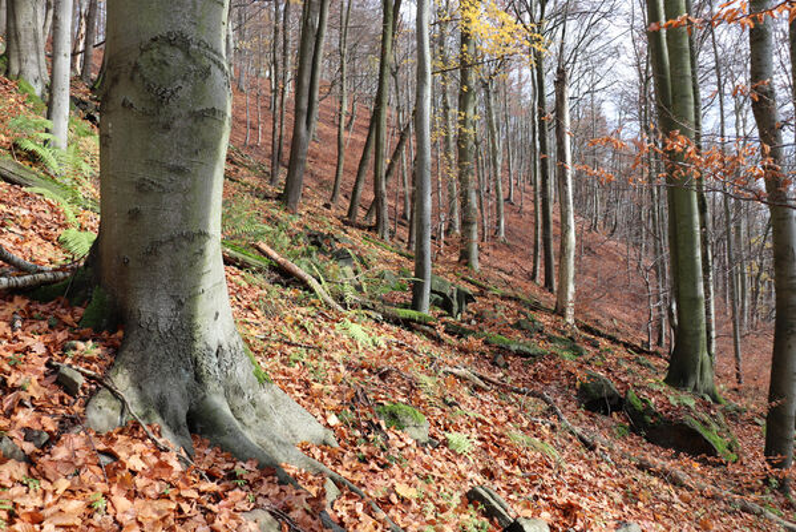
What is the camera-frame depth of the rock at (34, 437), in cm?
208.8
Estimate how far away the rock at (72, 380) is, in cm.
240.0
